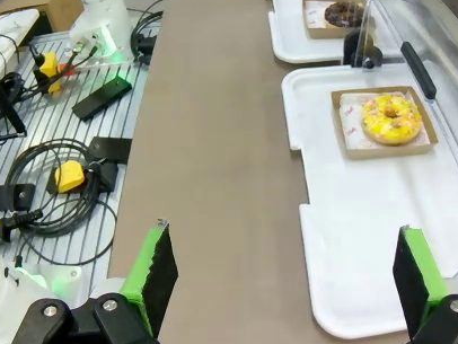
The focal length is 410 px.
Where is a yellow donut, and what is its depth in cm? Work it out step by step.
Pixel: (390, 116)
Endpoints: (362, 119), (421, 119)
Span in pixels = 421 - 362 = 59 px
Real span ≈ 9.3 cm
Depth = focal length · real span / span in pixels = 410 · 9.3 / 59 = 64.6 cm
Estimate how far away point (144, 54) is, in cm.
106.3
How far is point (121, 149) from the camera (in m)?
0.82
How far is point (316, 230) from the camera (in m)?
0.50
